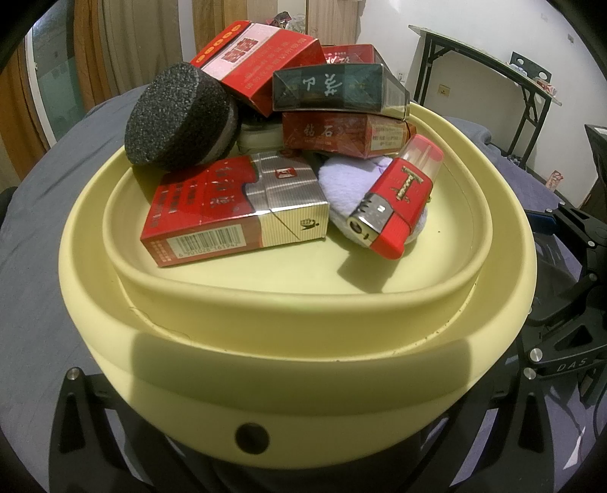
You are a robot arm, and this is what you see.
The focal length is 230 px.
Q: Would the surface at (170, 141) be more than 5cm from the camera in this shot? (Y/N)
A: Y
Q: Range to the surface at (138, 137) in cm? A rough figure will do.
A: 10cm
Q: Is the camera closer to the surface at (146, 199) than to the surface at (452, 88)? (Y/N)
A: Y
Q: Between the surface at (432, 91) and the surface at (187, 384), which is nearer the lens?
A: the surface at (187, 384)
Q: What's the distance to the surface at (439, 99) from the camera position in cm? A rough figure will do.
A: 139cm
